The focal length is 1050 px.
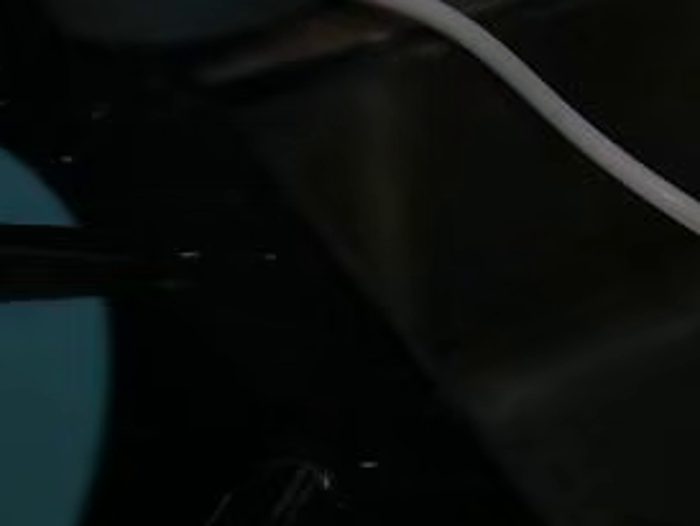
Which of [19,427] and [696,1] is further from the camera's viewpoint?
[696,1]

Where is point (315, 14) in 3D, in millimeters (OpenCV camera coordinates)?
(-12, -95, 410)

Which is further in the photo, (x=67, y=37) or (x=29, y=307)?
(x=67, y=37)

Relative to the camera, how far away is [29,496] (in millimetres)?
126

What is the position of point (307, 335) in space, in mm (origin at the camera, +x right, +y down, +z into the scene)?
(-9, 16, 234)

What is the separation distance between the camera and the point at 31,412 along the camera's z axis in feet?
0.447

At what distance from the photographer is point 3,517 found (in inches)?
4.90

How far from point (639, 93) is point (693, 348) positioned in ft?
0.453

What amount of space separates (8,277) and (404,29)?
0.292 metres

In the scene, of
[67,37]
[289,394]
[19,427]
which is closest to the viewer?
[19,427]

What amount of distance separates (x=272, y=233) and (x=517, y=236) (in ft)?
0.735

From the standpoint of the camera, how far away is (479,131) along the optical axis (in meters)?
0.438

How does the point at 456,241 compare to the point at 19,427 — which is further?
the point at 456,241

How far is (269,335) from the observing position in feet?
0.773

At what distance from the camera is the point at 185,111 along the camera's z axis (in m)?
0.330

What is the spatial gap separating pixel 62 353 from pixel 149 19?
234 millimetres

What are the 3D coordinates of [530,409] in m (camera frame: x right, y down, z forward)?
(0.087, 0.070, 0.492)

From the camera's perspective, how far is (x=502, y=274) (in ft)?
1.569

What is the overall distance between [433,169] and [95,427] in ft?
1.017

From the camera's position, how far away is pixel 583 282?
50.3 centimetres

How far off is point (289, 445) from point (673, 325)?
0.367m

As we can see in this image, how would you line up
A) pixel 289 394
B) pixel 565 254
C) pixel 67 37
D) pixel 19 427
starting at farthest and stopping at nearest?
1. pixel 565 254
2. pixel 67 37
3. pixel 289 394
4. pixel 19 427

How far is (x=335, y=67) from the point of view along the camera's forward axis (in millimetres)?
407
